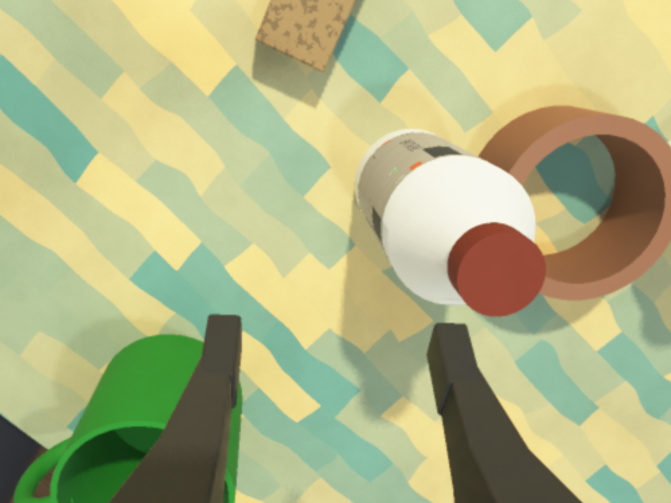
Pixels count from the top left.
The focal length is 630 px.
From where this photo was taken, how far away is the box at pixel column 313, row 3? Use mm. Return JSON.
Answer: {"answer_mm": 299}
How far does the bottle at pixel column 451, row 223 lie from the point of view of this shot? Use mm. Return JSON.
Answer: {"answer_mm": 230}
Depth to pixel column 464, row 57, please. Use mm. Return JSON.
Answer: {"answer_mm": 339}
What depth does the camera see the mug at pixel column 113, row 455 at? Use mm. Return JSON.
Answer: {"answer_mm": 366}
Give the depth of pixel column 646, row 46 relative to the camera. Use mm. Return JSON.
Answer: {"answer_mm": 347}
how far away is the mug at pixel column 113, row 455 from the box at pixel column 313, row 3
Use mm. Return JSON.
Answer: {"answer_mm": 276}
How far does the camera sit from pixel column 336, row 409? Use mm. Return JSON.
Answer: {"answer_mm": 397}
